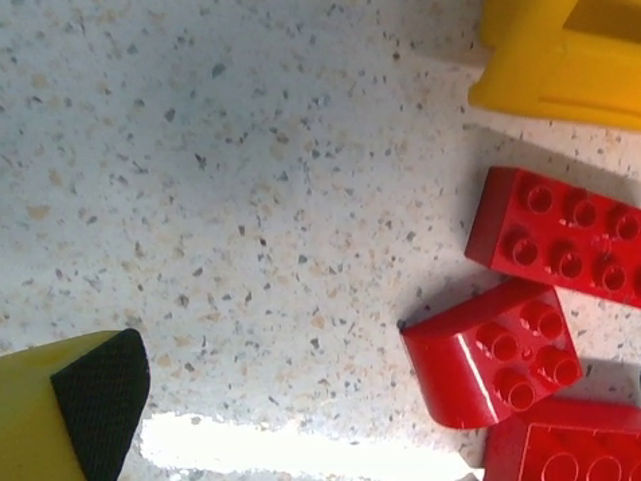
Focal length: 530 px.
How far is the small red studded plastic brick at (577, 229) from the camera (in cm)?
16.2
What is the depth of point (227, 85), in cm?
15.3
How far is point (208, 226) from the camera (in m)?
0.152
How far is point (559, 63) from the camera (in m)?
0.133
